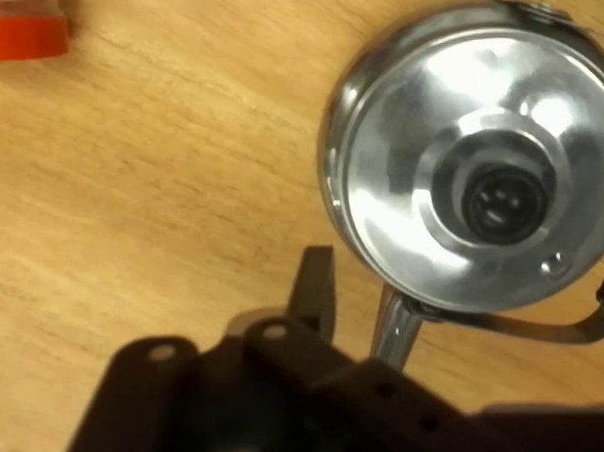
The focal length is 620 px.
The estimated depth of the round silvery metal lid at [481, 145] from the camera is 0.167 m.
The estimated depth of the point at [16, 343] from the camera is 0.332 m.
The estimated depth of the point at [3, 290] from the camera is 0.320 m.
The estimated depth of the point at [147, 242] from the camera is 0.300 m.
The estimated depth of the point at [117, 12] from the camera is 0.259 m.
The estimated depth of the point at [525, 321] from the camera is 0.287 m.
